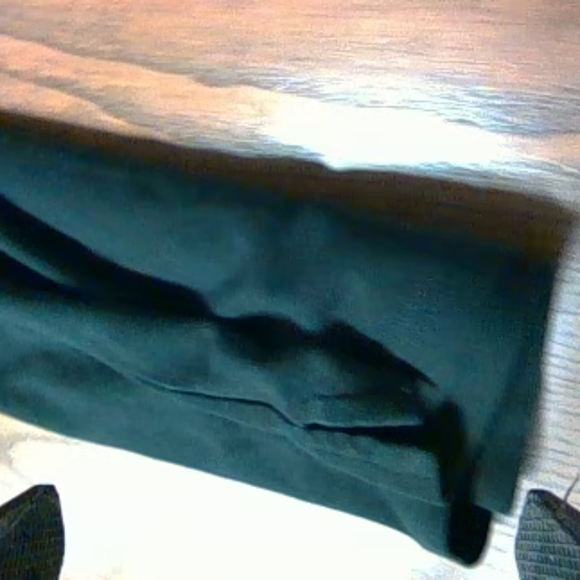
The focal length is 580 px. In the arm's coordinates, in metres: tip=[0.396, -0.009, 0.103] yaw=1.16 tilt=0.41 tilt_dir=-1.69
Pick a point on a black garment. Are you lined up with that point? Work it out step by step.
Black garment: at (266, 340)
Where the gripper would land: (421, 280)
Gap right in the picture ≈ -0.050 m
Gap up in the picture ≈ -0.033 m
Picture right, in the arm's axes = (cos(yaw), sin(yaw)) = (cos(1.16), sin(1.16)) = (0.399, 0.917)
Picture up, in the arm's axes = (-sin(yaw), cos(yaw)) = (-0.917, 0.399)
Move = gap right · picture right + gap up · picture up = -0.050 · (0.399, 0.917) + (-0.033) · (-0.917, 0.399) = (0.010, -0.059) m
New position = tip + move = (0.396, -0.009) + (0.010, -0.059) = (0.406, -0.068) m
Distance to move = √(0.010² + (-0.059)²) = 0.060 m
Lined up (within 0.02 m)? 0.060 ≥ 0.02, so no
